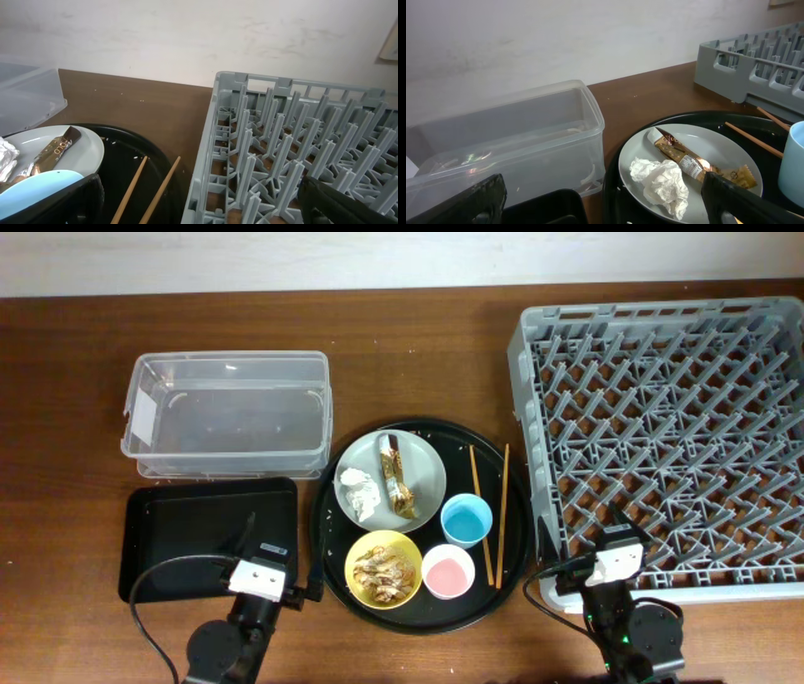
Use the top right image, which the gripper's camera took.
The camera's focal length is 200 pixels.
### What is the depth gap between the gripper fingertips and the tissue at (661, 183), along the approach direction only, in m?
0.113

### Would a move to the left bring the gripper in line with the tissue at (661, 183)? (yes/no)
No.

